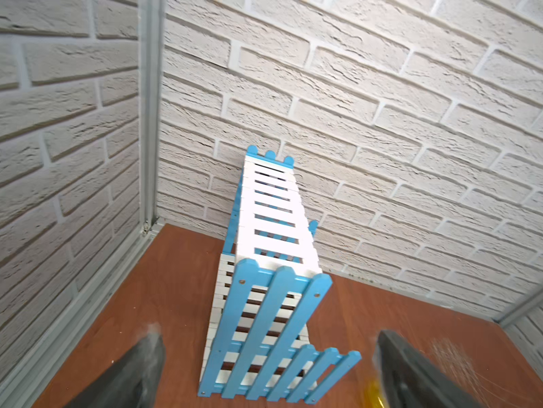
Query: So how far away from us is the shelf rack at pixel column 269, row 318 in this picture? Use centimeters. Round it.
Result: Close to 27 centimeters.
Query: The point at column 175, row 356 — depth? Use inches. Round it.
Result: Around 15 inches.
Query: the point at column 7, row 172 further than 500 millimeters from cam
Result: No.
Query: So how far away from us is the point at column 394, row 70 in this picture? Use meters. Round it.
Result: That's 0.46 meters.
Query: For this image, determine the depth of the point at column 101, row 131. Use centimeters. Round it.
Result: About 39 centimeters.
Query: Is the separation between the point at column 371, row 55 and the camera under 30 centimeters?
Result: No.
